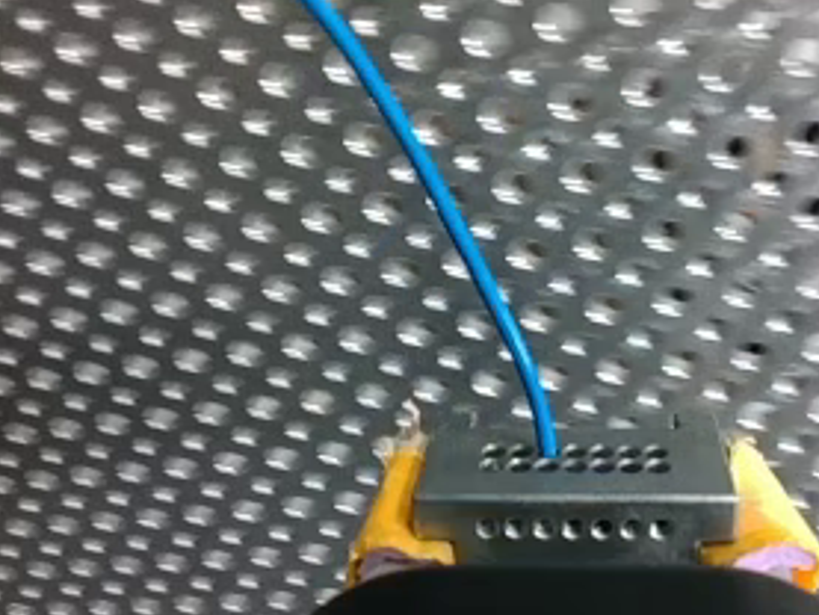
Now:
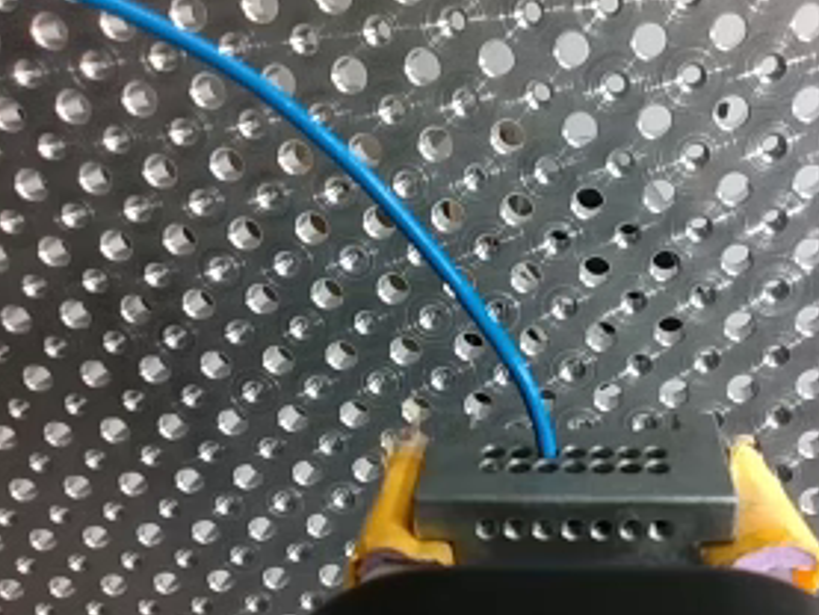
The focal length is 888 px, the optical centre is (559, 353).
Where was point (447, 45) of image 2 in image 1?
out of view
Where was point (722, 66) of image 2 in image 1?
out of view
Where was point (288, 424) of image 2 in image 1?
[598, 318]
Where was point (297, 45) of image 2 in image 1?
out of view
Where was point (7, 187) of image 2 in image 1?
[313, 73]
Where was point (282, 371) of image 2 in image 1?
[596, 257]
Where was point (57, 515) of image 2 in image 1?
[353, 430]
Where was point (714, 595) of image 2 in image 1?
on the gripper
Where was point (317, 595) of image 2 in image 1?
hidden
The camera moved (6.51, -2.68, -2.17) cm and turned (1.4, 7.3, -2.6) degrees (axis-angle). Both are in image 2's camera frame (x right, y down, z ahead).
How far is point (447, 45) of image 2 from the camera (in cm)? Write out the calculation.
Match in image 1: out of view, so can't triangulate
Estimated depth: about 23.4 cm
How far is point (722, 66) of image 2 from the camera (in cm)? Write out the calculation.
Match in image 1: out of view, so can't triangulate
Estimated depth: about 23.0 cm
